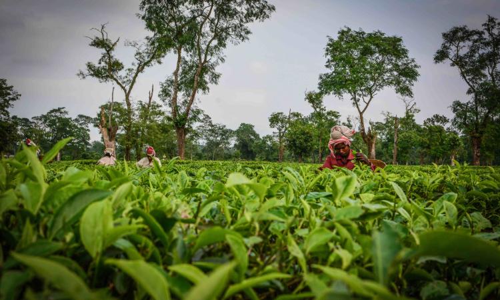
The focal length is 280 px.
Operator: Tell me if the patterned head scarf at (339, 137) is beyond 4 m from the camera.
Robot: no
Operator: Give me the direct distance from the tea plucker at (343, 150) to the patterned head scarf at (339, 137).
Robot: 0.19 m
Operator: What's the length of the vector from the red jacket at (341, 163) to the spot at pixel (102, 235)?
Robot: 2.65 m
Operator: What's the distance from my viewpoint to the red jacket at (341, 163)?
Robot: 3.02 m
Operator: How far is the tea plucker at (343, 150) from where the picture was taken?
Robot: 3.02 m
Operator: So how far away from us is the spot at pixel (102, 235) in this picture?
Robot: 0.75 m
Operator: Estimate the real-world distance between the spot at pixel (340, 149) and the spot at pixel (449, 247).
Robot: 2.39 m
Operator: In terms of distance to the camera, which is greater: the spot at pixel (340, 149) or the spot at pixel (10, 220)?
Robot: the spot at pixel (340, 149)
